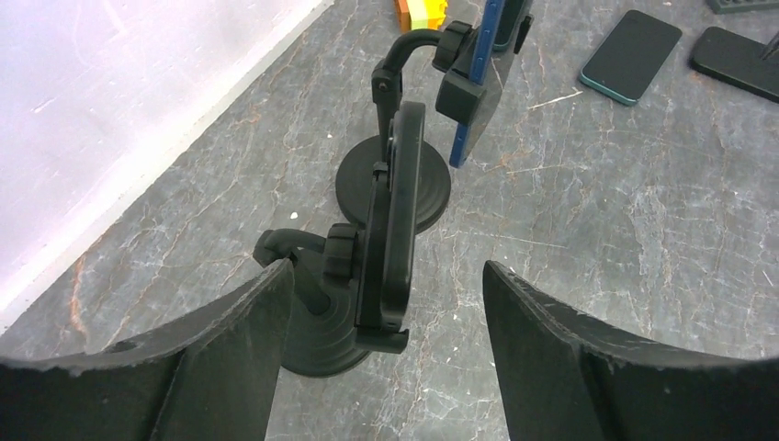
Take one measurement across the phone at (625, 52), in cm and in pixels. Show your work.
Physical size: about 6.8 cm
Endpoints: (605, 39), (656, 72)
Size in pixels = sqrt((656 - 605)^2 + (72 - 39)^2) = 61 px
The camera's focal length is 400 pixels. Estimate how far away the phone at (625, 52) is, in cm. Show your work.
Depth = focal length * physical size / size in pixels = 400 * 6.8 / 61 = 44.6 cm
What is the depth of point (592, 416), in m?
0.068
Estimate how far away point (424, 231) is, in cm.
37.6
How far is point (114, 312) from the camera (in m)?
0.349
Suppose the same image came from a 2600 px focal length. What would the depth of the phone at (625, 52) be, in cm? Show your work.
Depth = focal length * physical size / size in pixels = 2600 * 6.8 / 61 = 289.8 cm
